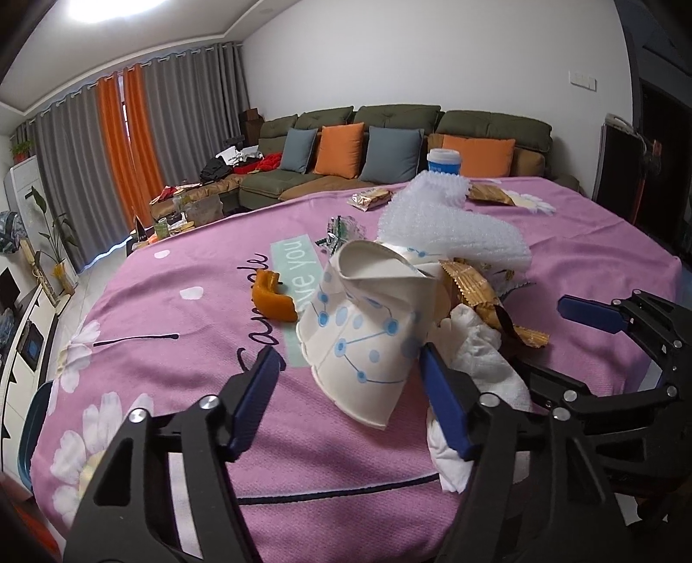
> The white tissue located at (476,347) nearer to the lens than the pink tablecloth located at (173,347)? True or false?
True.
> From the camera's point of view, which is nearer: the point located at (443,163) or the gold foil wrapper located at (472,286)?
The gold foil wrapper.
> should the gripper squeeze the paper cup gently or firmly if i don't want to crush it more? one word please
gently
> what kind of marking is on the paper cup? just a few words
blue dots joined by lines
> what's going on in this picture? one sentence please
a black gripper is reaching over a pink flowery tablecloth with a crumpled paper cup, wrappers, bubble wrap and tissue on it, in a living room with a sofa behind.
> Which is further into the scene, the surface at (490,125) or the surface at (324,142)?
The surface at (324,142).
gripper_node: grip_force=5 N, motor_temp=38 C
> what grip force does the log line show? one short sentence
the grip force is 5 N.
